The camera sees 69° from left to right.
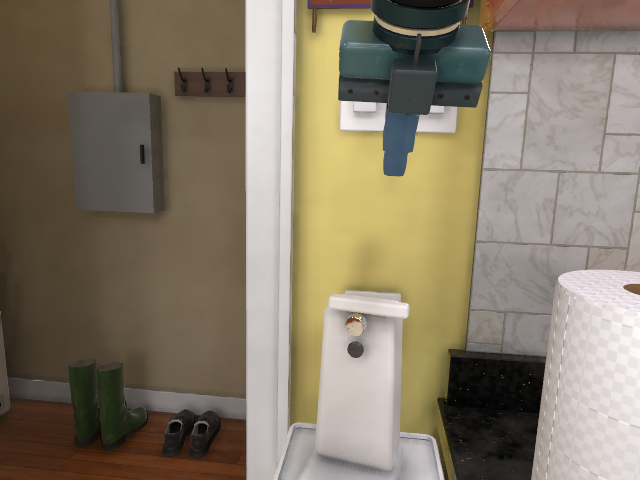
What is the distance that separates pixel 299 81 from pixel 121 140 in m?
1.548

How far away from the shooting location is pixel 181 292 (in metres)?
2.174

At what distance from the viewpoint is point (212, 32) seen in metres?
1.946

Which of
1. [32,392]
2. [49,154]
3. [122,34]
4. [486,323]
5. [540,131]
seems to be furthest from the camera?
[32,392]

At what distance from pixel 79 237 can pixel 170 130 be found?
68.3 cm

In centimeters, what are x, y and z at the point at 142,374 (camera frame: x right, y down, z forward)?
(-87.0, 65.9, 227.7)

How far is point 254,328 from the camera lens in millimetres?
717

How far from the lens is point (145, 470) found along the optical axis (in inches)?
73.64

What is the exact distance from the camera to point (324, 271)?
70.6 cm

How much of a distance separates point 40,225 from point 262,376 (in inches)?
76.32

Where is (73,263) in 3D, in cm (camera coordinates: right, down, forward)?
(-117.5, 11.2, 221.4)

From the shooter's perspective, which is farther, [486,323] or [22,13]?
[22,13]

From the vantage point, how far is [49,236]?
2.204 meters

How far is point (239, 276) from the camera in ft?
6.974

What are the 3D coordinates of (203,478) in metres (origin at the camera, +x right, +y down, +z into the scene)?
(-0.460, 0.942, 1.834)

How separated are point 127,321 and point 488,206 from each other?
201.3 cm

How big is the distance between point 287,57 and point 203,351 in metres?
1.838

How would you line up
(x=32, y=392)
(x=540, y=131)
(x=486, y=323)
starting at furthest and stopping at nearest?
(x=32, y=392), (x=486, y=323), (x=540, y=131)

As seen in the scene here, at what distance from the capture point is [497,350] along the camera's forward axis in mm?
688

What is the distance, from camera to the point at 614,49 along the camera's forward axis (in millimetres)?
599

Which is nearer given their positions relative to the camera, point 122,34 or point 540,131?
point 540,131

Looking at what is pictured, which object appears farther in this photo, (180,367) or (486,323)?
(180,367)

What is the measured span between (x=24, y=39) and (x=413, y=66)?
2.320 m
